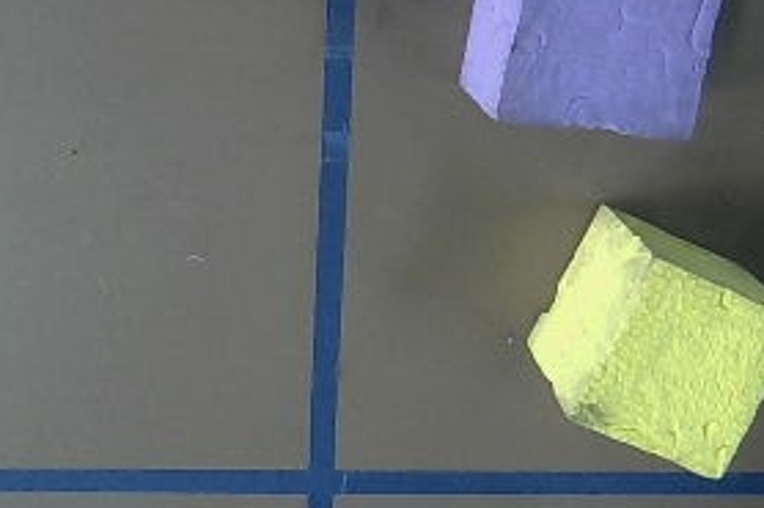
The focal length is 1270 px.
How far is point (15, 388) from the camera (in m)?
0.476
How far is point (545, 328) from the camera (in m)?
0.458
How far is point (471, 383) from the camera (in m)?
0.478
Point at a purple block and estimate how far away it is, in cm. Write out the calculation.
Location: (594, 20)
Opposite edges: (474, 12), (710, 52)
Span in the image = sqrt((710 - 474)^2 + (52 - 12)^2) = 239 px
Actual span: about 7.6 cm
Distance = focal length * actual span / span in the image = 1270 * 7.6 / 239 = 40.4 cm
